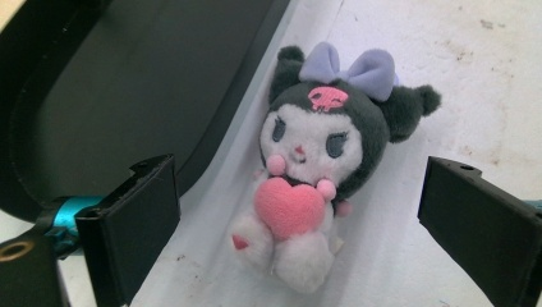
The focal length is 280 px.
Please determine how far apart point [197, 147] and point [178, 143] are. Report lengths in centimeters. 3.7 centimetres
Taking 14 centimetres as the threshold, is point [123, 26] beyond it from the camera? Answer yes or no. Yes
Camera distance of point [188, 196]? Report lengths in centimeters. 17.2 centimetres
